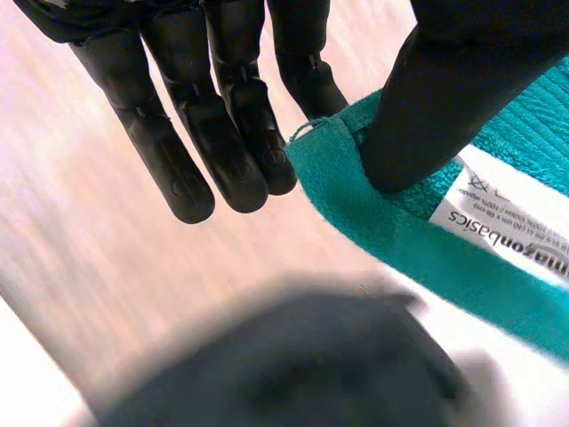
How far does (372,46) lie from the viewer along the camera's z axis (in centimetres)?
60.8

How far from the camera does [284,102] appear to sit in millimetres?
581

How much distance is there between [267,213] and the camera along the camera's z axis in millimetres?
588

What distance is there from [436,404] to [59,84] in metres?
0.604

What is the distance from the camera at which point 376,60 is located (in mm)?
612

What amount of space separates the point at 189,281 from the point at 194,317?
61 mm

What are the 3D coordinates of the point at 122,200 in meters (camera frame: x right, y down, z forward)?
(-0.252, -0.025, 0.537)

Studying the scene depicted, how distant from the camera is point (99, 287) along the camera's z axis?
53.7 cm

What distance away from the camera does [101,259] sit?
53.6 cm

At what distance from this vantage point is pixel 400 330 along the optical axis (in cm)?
28.8

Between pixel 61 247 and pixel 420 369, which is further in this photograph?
pixel 61 247

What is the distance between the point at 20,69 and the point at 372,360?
59.2 cm

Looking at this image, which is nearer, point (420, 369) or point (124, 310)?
point (420, 369)

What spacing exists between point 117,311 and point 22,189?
0.228 meters

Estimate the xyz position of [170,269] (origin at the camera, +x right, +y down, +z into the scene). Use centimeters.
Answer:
(-18.5, 8.6, 55.9)

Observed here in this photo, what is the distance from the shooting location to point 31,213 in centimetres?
51.0

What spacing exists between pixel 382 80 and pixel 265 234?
34.3 cm

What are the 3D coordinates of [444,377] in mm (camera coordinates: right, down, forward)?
(123, 125, 268)

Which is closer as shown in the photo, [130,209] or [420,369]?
[420,369]

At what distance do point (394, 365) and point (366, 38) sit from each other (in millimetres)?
547

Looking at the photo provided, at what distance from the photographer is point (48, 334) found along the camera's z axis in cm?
52.3
